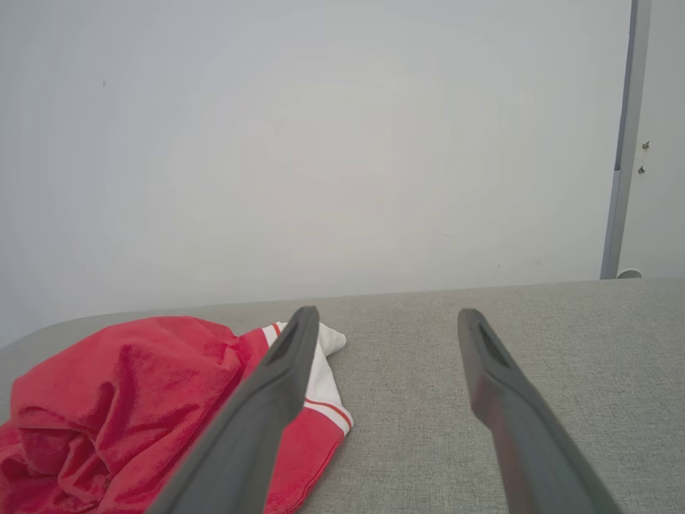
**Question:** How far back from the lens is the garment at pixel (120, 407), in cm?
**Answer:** 23.0 cm.

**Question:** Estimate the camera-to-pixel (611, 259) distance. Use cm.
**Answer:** 55.8 cm.

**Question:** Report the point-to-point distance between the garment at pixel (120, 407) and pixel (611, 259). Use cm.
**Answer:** 69.0 cm.

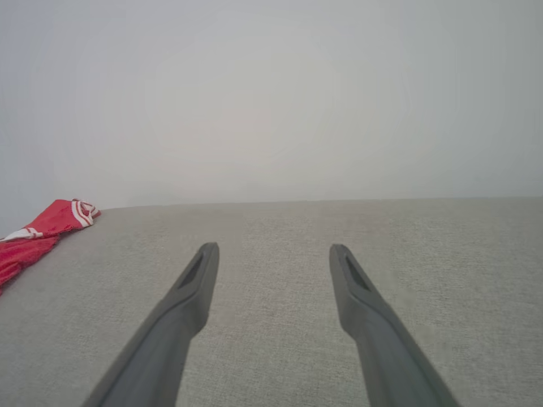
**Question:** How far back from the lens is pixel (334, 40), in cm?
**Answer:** 47.2 cm.

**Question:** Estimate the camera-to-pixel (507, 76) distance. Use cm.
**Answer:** 43.2 cm.

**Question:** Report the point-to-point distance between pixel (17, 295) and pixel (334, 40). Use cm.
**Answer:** 61.3 cm.

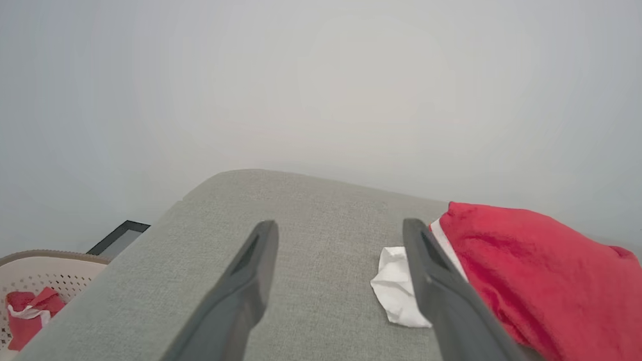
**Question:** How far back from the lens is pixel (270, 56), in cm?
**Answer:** 55.0 cm.

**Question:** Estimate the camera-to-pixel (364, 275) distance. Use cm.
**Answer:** 31.0 cm.

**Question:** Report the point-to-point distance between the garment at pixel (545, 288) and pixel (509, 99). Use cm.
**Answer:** 38.5 cm.

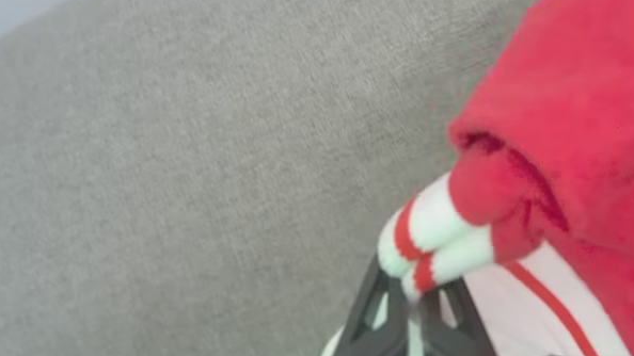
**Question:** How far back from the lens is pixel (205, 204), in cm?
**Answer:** 24.3 cm.

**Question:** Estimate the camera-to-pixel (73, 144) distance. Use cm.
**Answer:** 28.3 cm.

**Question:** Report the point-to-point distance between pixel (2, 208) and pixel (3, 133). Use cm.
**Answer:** 4.3 cm.

